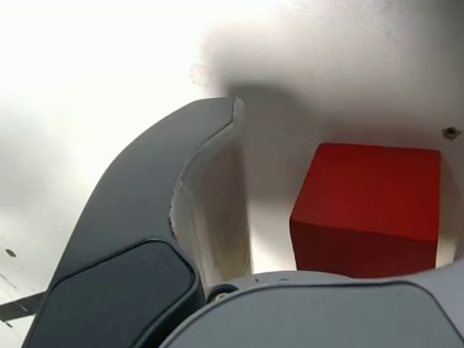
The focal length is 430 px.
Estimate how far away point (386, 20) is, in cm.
12.3
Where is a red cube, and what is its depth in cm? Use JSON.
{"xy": [365, 218], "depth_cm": 12.0}
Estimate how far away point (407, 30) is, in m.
0.12
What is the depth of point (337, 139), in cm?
15.2
